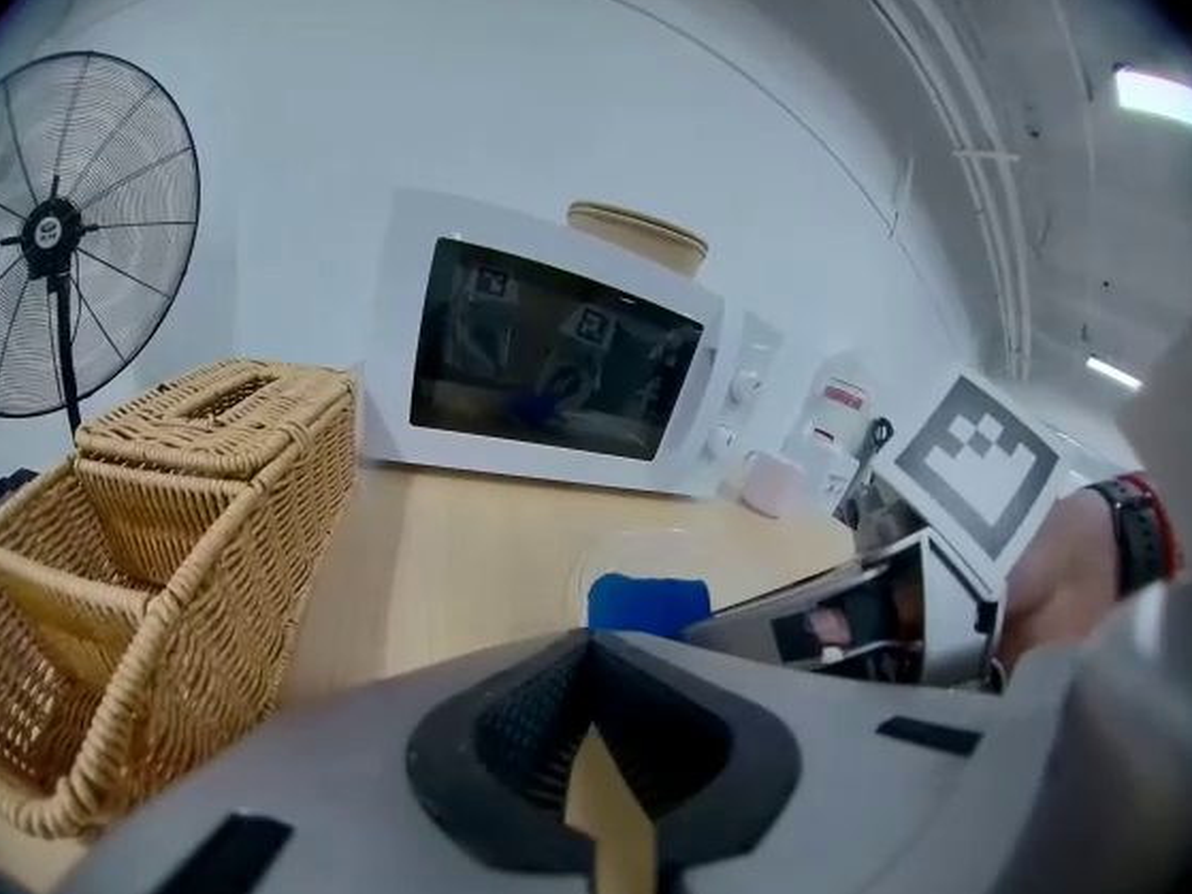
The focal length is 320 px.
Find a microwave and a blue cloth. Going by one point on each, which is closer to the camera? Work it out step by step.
Microwave: at (529, 348), depth ≈ 28.5 cm
Blue cloth: at (662, 607), depth ≈ 16.2 cm
Comparison: 16.2 < 28.5
Closer: blue cloth
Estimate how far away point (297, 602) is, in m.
0.138
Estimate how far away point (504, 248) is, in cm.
23.5
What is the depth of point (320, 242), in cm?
63.5
